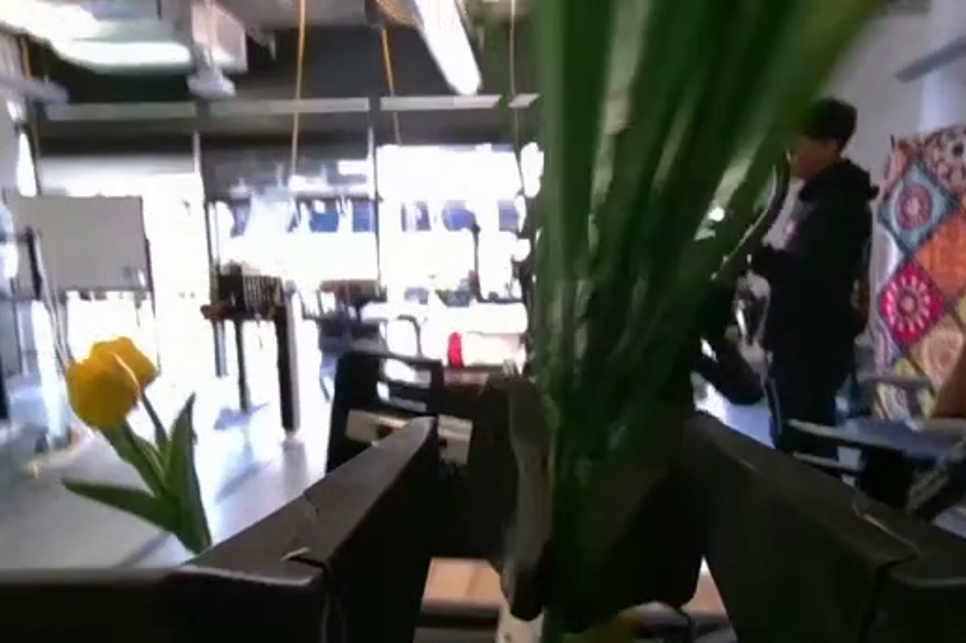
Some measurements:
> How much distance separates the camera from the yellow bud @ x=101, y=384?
334 millimetres
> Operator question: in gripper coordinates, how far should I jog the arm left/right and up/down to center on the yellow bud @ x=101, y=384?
left by 235 millimetres and down by 80 millimetres
